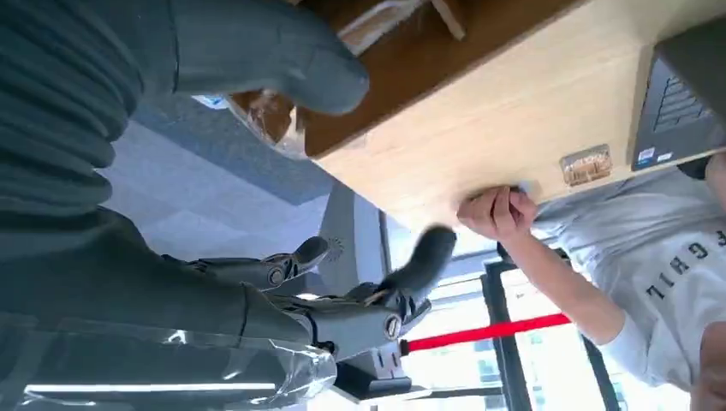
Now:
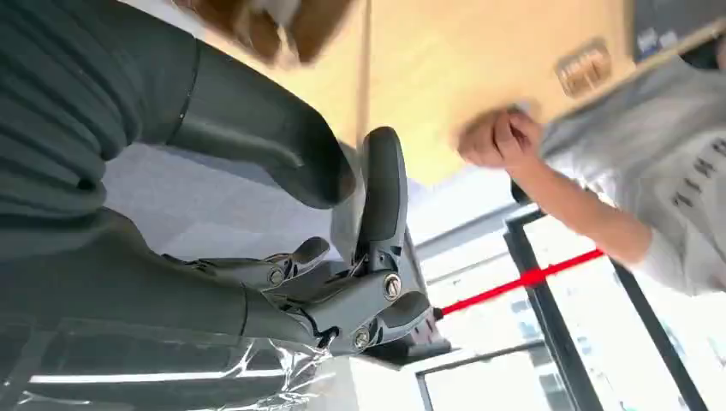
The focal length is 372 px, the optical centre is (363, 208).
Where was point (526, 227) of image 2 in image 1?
[502, 273]
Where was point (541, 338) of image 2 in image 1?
[498, 384]
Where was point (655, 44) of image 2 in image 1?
[653, 159]
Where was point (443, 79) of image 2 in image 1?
[456, 154]
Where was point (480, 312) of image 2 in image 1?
[445, 348]
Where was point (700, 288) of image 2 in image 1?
[660, 380]
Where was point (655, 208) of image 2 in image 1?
[629, 294]
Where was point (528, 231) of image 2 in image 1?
[504, 277]
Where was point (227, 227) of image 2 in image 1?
[212, 220]
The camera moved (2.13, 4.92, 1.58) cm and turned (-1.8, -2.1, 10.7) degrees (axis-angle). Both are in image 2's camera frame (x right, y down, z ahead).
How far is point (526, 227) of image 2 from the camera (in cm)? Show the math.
In image 1: (502, 273)
Lens distortion: small
With the camera's turn undone = (502, 273) rotated by (1.8, 2.1, -10.7) degrees = (526, 234)
Disparity in y = 234 − 227 = 7 px, too small to triangulate
Depth ≈ 350.4 cm
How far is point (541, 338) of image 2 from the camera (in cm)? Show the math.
In image 1: (498, 384)
Lens distortion: small
With the camera's turn undone = (498, 384) rotated by (1.8, 2.1, -10.7) degrees = (541, 343)
Disparity in y = 343 − 338 = 5 px, too small to triangulate
Depth ≈ 320.2 cm
